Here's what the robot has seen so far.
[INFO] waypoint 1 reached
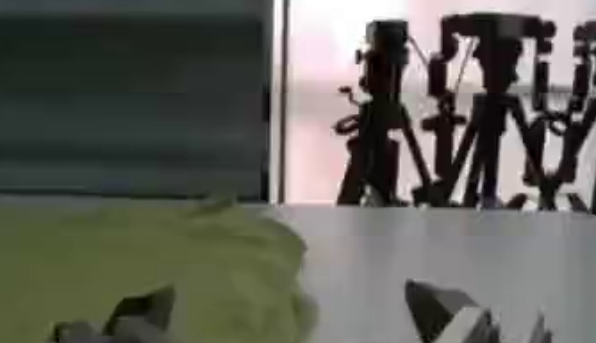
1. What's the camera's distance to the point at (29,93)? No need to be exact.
Along the camera's viewing axis, the point at (29,93) is 1293 mm out.
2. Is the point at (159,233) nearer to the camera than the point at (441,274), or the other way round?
From the camera's viewpoint, the closer of the point at (441,274) and the point at (159,233) is the point at (441,274).
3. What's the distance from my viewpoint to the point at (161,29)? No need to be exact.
In camera coordinates, the point at (161,29) has a depth of 1305 mm.
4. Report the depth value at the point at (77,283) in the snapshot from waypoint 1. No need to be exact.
The picture puts the point at (77,283) in the snapshot from waypoint 1 at a depth of 449 mm.
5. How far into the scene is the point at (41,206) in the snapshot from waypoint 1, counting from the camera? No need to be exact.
The point at (41,206) in the snapshot from waypoint 1 appears at a camera distance of 646 mm.
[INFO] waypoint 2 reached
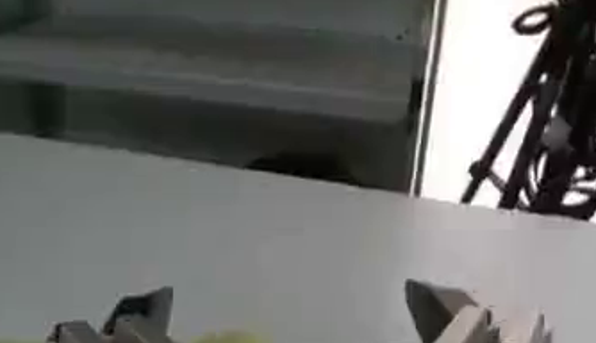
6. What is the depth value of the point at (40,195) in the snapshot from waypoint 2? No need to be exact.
The estimated depth of the point at (40,195) in the snapshot from waypoint 2 from the camera is 475 mm.
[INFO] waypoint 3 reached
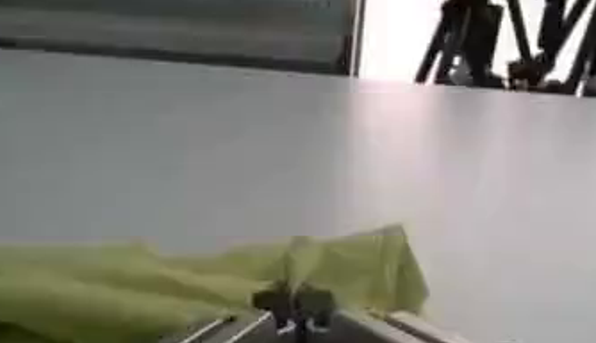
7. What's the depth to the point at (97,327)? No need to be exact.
The estimated depth of the point at (97,327) from the camera is 245 mm.
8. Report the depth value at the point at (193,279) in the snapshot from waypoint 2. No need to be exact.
Relative to the camera, the point at (193,279) in the snapshot from waypoint 2 sits at a depth of 380 mm.
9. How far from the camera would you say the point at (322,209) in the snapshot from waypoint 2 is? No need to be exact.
The camera sees the point at (322,209) in the snapshot from waypoint 2 at a depth of 469 mm.
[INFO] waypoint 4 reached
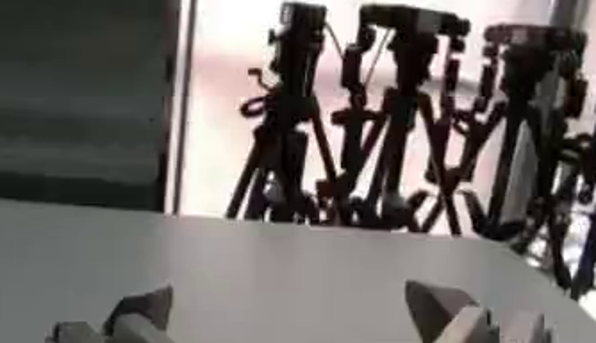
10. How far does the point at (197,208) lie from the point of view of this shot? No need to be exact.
From where the picture was taken, the point at (197,208) is about 1623 mm away.
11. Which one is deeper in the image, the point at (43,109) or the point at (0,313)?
Checking the point at (0,313) against the point at (43,109), the farther from the camera turns out to be the point at (43,109).
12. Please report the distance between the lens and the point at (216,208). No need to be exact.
From the viewpoint of this photo, the point at (216,208) is 1637 mm away.
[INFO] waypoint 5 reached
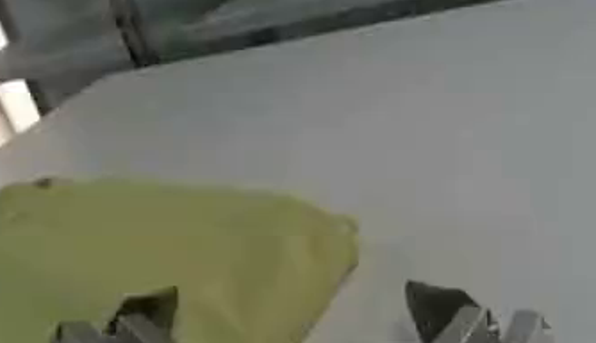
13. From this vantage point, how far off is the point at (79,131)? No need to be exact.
The distance from the camera to the point at (79,131) is 614 mm.
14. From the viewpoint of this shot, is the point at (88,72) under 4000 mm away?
Yes
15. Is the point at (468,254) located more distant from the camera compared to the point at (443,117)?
No
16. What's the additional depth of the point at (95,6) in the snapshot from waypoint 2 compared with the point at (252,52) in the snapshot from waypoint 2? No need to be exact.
The point at (95,6) in the snapshot from waypoint 2 is more remote from the camera than the point at (252,52) in the snapshot from waypoint 2 by 244 mm.
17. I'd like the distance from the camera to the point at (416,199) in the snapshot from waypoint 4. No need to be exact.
The scene depth at the point at (416,199) in the snapshot from waypoint 4 is 1417 mm.
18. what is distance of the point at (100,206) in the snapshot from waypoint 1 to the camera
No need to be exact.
The point at (100,206) in the snapshot from waypoint 1 has a depth from the camera of 648 mm.
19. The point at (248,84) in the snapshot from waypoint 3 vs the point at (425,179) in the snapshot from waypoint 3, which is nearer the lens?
For the point at (248,84) in the snapshot from waypoint 3 versus the point at (425,179) in the snapshot from waypoint 3, closer to the camera is the point at (425,179) in the snapshot from waypoint 3.
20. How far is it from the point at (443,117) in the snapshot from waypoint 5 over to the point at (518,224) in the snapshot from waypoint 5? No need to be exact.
Measured in 3D, the distance from the point at (443,117) in the snapshot from waypoint 5 to the point at (518,224) in the snapshot from waypoint 5 is 127 mm.
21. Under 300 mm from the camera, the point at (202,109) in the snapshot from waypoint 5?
No
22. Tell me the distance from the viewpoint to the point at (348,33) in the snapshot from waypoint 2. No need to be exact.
Along the camera's viewing axis, the point at (348,33) in the snapshot from waypoint 2 is 1260 mm out.
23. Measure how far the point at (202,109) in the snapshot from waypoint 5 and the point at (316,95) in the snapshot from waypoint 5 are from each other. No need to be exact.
Going straight from the point at (202,109) in the snapshot from waypoint 5 to the point at (316,95) in the snapshot from waypoint 5 covers 121 mm.
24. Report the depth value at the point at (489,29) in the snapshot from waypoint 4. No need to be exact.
The camera sees the point at (489,29) in the snapshot from waypoint 4 at a depth of 1453 mm.
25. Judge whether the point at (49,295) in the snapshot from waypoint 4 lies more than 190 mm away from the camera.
Yes
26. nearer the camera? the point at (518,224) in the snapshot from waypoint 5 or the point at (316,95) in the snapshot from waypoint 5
Of the point at (316,95) in the snapshot from waypoint 5 and the point at (518,224) in the snapshot from waypoint 5, the one nearer the lens is the point at (518,224) in the snapshot from waypoint 5.
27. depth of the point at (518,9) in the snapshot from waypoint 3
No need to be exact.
Looking through the camera, the point at (518,9) in the snapshot from waypoint 3 is about 1185 mm away.
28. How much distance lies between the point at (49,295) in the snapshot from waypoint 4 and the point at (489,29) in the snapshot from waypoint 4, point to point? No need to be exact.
Taking depth into account, the point at (49,295) in the snapshot from waypoint 4 and the point at (489,29) in the snapshot from waypoint 4 are 1271 mm apart.
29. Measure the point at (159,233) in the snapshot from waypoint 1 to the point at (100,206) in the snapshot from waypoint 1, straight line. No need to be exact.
The straight-line distance between the point at (159,233) in the snapshot from waypoint 1 and the point at (100,206) in the snapshot from waypoint 1 is 121 mm.
